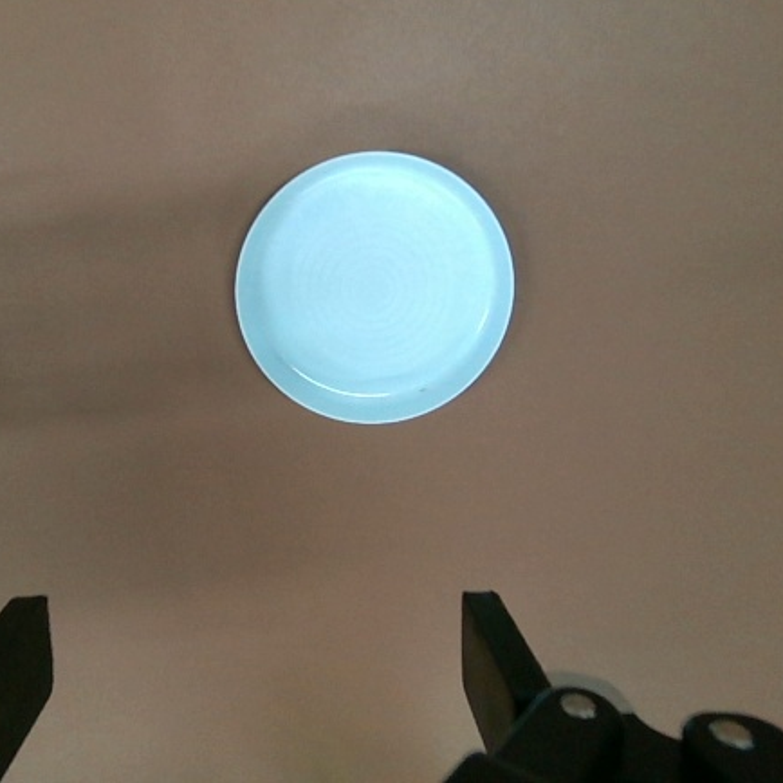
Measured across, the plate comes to 18.7 centimeters.
